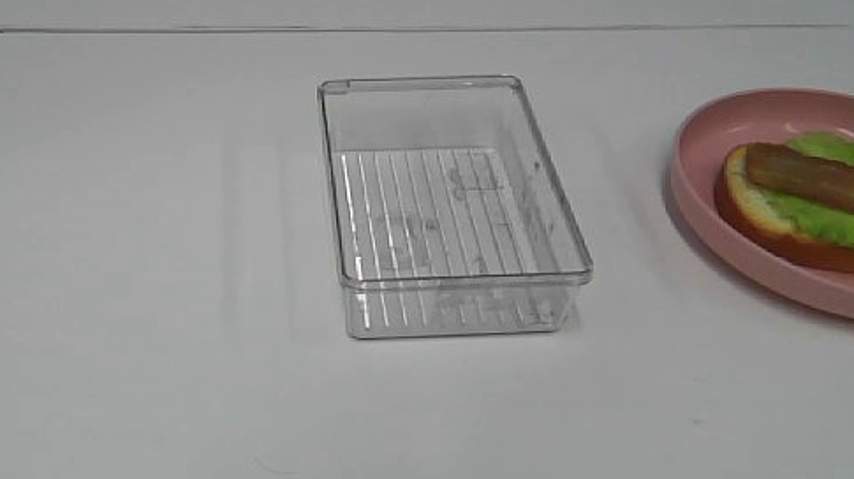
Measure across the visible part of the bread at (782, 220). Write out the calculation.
True span ≈ 9.6 cm
Edges: (721, 173), (851, 272)
Span in pixels = √((851 − 721)² + (272 − 173)²) = 163 px
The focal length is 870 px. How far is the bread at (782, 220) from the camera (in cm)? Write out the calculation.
Depth = focal length × true span / span in pixels = 870 × 9.6 / 163 = 51.2 cm
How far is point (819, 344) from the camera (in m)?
0.49
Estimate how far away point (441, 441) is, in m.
0.44
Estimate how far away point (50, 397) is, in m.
0.45
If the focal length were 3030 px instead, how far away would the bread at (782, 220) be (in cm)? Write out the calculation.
Depth = focal length × true span / span in pixels = 3030 × 9.6 / 163 = 178.5 cm
